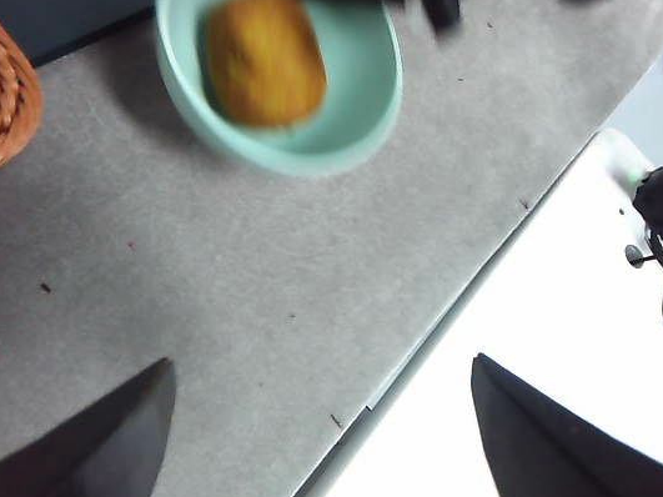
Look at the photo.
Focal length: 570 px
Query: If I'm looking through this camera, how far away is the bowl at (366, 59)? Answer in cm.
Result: 32.8
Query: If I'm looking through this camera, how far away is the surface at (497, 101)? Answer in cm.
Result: 44.1
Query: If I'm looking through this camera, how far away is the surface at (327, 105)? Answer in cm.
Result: 33.4
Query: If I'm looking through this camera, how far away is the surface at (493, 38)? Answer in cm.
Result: 46.4
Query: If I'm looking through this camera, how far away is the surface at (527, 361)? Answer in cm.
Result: 37.1
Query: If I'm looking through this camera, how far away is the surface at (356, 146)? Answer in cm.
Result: 30.4
